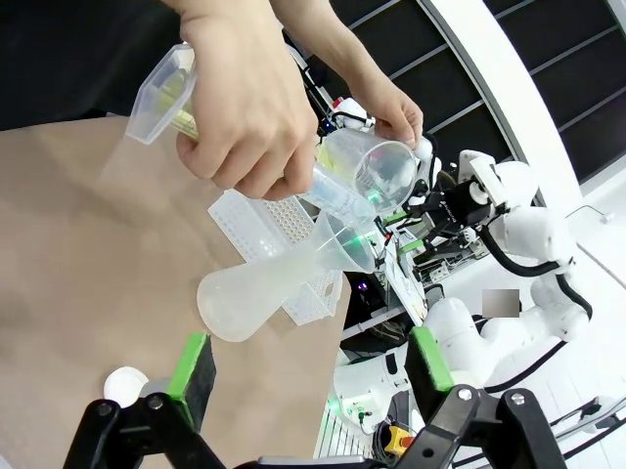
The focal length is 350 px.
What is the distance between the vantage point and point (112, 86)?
1.263 ft

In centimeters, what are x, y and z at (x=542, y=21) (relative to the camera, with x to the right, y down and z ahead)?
(282.7, -270.2, 306.4)

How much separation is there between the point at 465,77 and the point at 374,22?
1.283 meters

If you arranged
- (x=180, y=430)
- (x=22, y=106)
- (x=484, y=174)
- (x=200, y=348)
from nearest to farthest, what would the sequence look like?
(x=180, y=430) → (x=200, y=348) → (x=22, y=106) → (x=484, y=174)

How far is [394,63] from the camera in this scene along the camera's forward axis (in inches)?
151.01

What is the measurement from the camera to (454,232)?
1.719 ft

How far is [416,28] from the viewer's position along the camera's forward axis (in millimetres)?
3592

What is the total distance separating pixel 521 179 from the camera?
1.878 feet

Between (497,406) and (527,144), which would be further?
(527,144)

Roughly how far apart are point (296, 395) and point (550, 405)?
268.4 cm

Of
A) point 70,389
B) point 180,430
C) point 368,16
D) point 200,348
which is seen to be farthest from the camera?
point 368,16

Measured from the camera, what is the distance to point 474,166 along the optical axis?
18.33 inches

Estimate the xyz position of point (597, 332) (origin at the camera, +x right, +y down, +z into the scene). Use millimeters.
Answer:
(2487, 801, 2296)

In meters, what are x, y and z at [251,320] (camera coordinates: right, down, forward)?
(-0.076, 0.101, 0.437)

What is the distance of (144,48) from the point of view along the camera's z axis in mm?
365

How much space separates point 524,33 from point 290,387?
182.43 inches

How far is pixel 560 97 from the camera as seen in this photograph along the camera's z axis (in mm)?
3404

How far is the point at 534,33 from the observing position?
3164 millimetres

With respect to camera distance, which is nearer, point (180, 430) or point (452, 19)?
point (180, 430)

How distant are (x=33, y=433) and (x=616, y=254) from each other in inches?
167.86

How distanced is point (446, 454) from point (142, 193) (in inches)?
18.66

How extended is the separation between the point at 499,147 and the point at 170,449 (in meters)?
4.711
